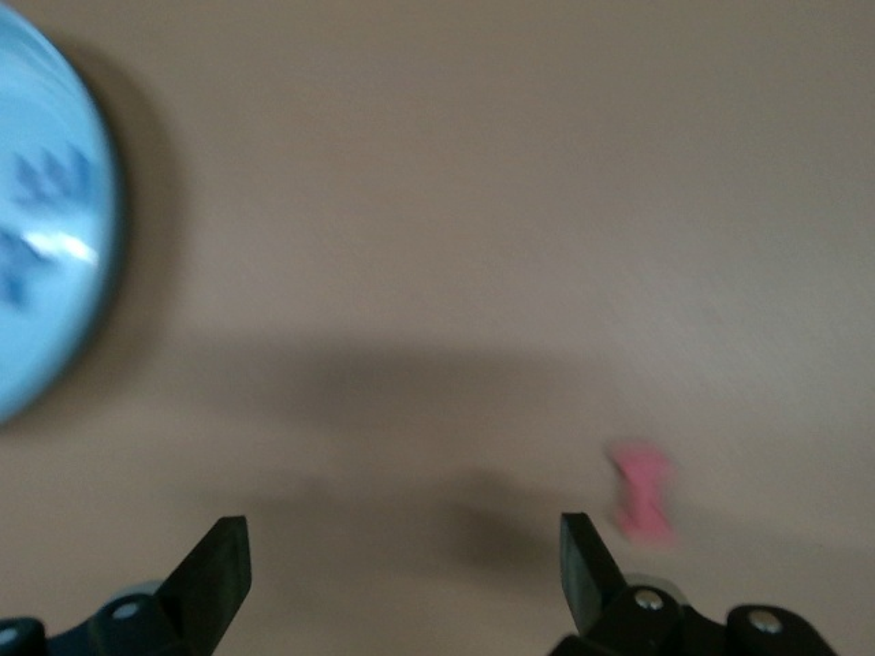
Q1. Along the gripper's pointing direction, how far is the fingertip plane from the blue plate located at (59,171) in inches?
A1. 4.1 inches.

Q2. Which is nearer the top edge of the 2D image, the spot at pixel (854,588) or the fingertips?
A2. The fingertips are nearer the top of the 2D image than the spot at pixel (854,588).

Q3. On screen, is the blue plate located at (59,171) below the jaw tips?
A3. No.

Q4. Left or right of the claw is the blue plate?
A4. Left!

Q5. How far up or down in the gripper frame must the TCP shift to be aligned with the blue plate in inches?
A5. Looks like 4.9 inches up.

